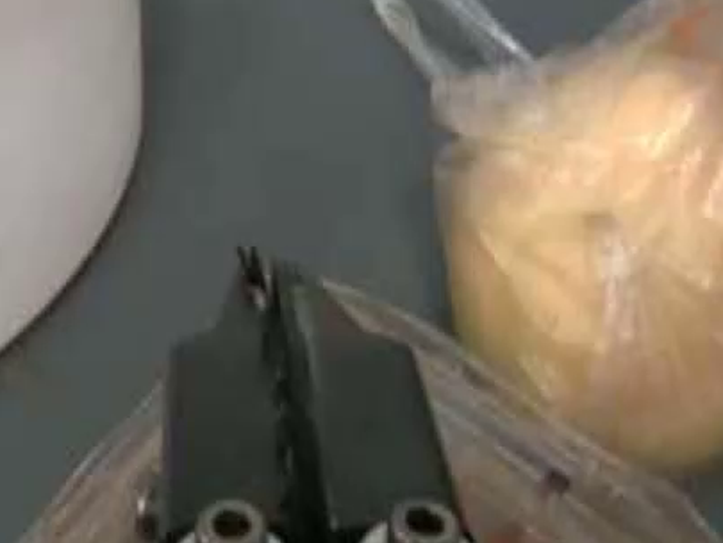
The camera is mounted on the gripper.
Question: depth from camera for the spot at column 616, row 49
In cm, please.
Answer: Around 19.8 cm.

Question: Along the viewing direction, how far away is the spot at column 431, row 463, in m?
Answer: Around 0.107 m.

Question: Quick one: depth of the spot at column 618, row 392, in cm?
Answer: Around 18.2 cm.

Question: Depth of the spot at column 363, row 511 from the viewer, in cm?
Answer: Around 9.9 cm.

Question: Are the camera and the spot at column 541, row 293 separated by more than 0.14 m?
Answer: Yep.

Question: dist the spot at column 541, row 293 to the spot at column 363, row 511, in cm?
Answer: Around 9.2 cm.

